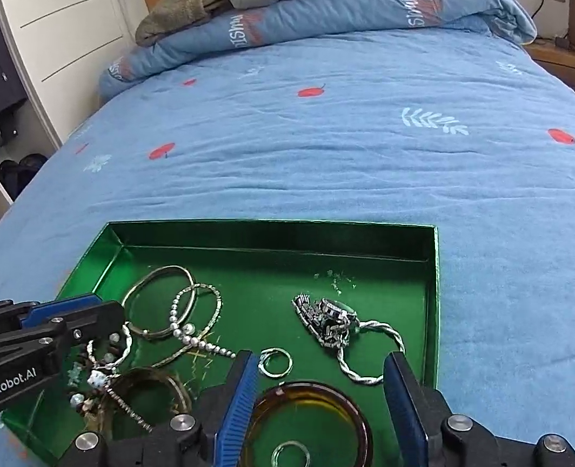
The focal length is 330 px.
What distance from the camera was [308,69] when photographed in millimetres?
624

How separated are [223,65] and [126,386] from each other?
0.876m

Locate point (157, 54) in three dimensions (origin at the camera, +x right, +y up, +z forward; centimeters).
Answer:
(-48.0, 65.5, 102.1)

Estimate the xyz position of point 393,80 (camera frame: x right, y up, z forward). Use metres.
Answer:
(0.171, 0.265, 0.505)

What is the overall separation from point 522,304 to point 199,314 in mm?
228

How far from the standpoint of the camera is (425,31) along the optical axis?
2.592 feet

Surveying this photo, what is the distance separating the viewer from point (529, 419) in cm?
12.4

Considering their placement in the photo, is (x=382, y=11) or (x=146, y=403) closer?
(x=146, y=403)

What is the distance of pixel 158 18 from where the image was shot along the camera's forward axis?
0.944 m

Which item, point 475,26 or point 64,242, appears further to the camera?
point 475,26

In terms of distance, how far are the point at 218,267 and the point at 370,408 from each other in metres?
0.159

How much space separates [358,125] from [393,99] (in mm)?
99

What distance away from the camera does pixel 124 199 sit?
402mm

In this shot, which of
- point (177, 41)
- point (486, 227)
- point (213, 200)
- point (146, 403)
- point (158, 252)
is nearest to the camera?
point (146, 403)

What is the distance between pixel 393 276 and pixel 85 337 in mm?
196

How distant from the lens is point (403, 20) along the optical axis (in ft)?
2.654

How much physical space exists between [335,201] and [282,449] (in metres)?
0.211

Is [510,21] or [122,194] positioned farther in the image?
[510,21]

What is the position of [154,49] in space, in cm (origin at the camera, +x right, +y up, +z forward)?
(-49.6, 67.8, 101.7)

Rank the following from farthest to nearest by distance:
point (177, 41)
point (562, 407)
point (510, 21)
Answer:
point (177, 41), point (510, 21), point (562, 407)

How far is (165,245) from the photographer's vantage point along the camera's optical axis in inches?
11.59

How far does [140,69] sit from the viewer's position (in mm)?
1050

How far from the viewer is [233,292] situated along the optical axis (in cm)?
24.1
